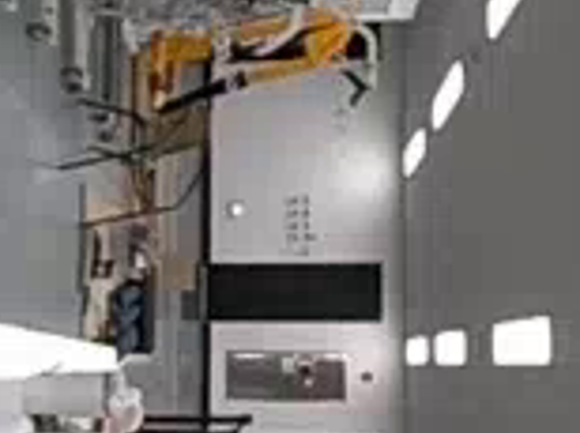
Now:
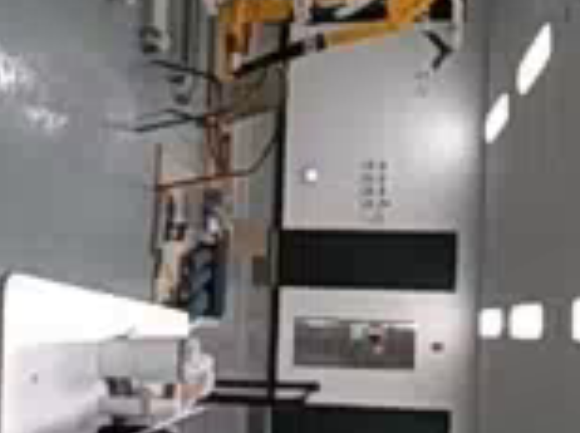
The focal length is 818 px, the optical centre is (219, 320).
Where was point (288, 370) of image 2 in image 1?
[220, 405]
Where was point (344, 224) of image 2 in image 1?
[270, 257]
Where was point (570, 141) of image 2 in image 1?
[483, 173]
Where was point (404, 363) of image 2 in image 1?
[335, 394]
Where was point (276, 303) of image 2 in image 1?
[207, 337]
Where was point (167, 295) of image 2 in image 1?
[96, 332]
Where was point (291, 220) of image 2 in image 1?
[219, 254]
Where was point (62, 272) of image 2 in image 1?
out of view
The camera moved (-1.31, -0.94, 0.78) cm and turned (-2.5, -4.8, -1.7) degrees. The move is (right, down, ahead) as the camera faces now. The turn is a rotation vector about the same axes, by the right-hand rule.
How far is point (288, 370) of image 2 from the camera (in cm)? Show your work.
Same point in image 1: (220, 405)
Lens distortion: small
With the camera's turn undone = (220, 405) rotated by (2.5, 4.8, 1.7) degrees = (287, 370)
Parallax in x = 287 - 288 = -1 px, too small to triangulate
Depth ≈ 1009.2 cm
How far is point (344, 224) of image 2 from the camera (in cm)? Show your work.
Same point in image 1: (270, 257)
Lens distortion: small
With the camera's turn undone = (270, 257) rotated by (2.5, 4.8, 1.7) degrees = (342, 223)
Parallax in x = 342 - 344 = -2 px, too small to triangulate
Depth ≈ 980.6 cm
